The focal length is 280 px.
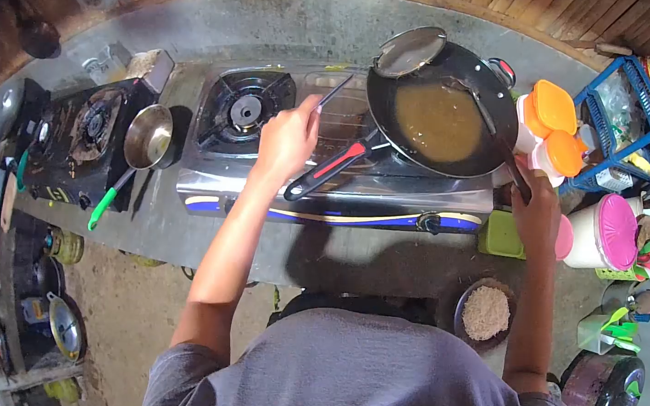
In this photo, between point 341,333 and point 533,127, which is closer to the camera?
point 341,333

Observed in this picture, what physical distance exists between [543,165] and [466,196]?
0.255m

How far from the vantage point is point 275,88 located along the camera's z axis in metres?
0.605

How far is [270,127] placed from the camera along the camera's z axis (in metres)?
0.370

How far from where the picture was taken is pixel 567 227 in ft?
1.593

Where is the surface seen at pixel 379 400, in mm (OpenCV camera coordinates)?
(35, 152, 175)

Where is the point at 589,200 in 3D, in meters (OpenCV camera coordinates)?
(0.899, -0.013, 0.654)

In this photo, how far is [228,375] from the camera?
7.20 inches

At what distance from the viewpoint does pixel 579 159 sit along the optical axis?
0.502 meters

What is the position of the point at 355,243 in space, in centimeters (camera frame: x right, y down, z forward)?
(7.1, 9.4, 65.4)

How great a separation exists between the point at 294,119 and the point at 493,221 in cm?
50.1

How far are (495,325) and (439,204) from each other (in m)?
0.354

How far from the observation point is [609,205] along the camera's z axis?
1.455ft

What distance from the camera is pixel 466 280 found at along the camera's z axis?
62.0cm

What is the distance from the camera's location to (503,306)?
1.863ft

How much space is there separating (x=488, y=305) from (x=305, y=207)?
496 millimetres

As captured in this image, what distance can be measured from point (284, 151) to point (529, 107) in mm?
662

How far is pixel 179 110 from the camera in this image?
755mm

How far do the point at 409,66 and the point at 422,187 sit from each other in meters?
0.260
